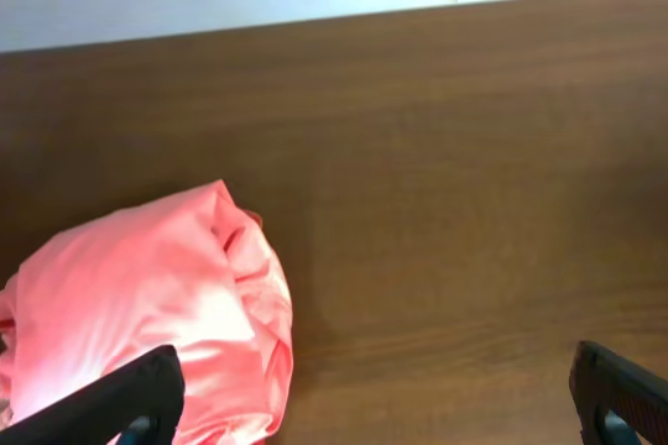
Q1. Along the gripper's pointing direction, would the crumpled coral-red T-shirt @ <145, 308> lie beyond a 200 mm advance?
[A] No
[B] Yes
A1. A

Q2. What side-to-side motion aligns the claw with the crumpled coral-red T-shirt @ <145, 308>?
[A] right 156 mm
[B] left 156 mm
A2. B

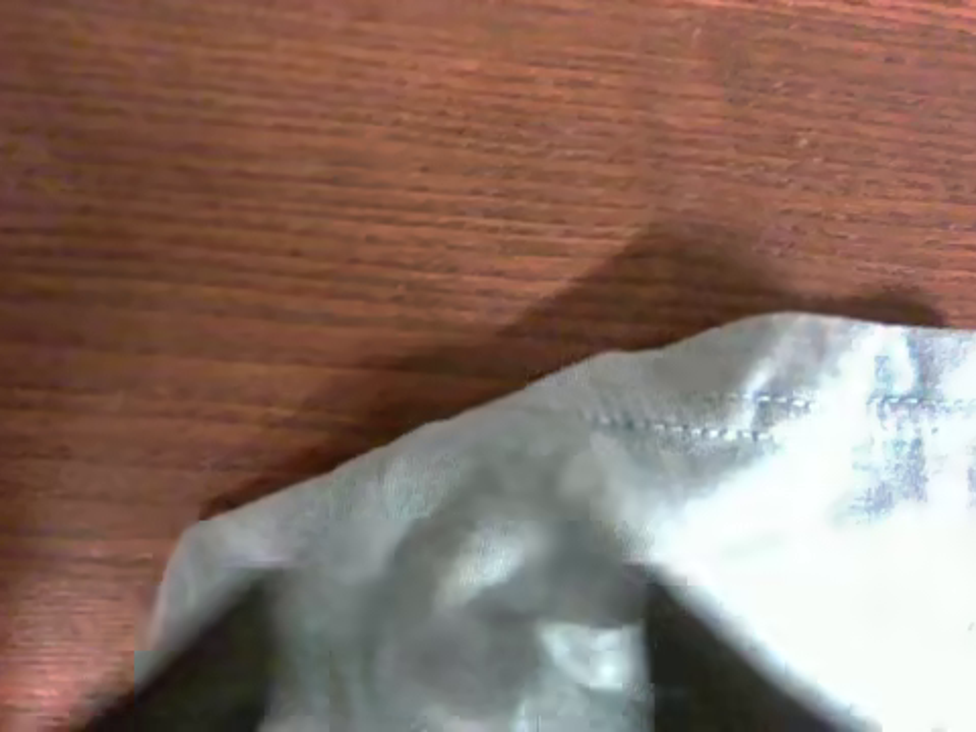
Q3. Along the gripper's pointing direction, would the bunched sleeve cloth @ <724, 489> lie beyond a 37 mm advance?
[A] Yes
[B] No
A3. B

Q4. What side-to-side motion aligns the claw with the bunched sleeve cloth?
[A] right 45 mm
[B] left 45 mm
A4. A

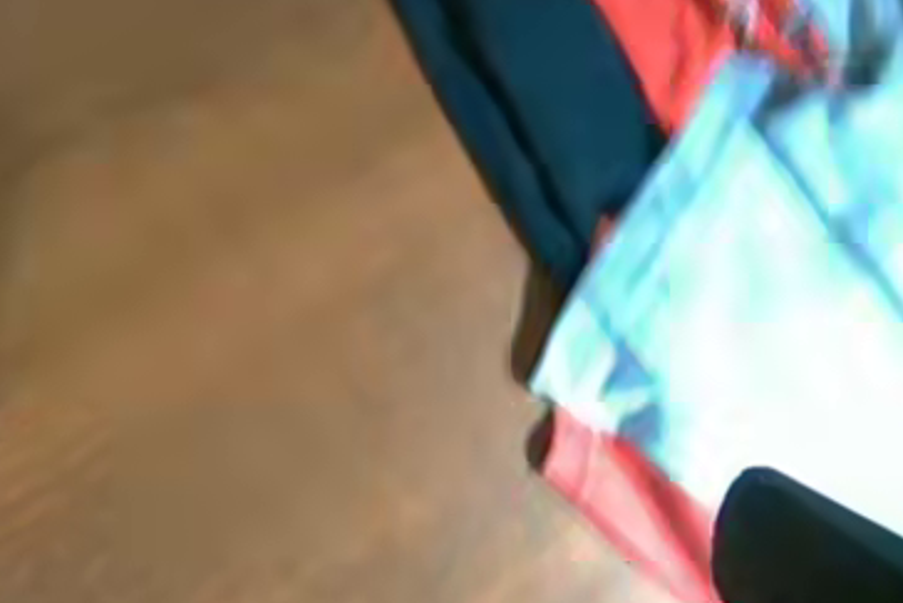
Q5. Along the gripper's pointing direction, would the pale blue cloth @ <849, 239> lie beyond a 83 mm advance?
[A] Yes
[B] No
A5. A

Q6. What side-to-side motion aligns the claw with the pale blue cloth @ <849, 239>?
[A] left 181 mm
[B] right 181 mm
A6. B

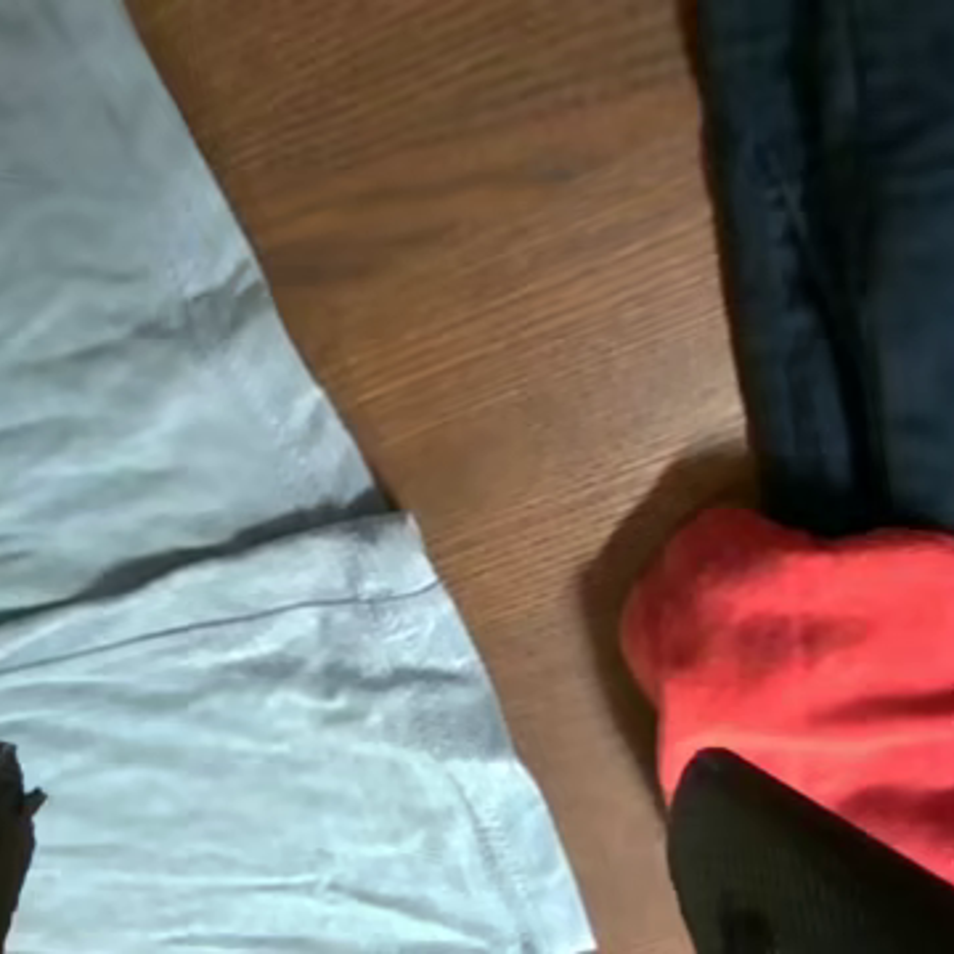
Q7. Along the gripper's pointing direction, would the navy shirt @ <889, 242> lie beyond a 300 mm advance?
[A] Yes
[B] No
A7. B

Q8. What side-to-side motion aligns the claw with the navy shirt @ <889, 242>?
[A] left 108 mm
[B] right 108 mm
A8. B

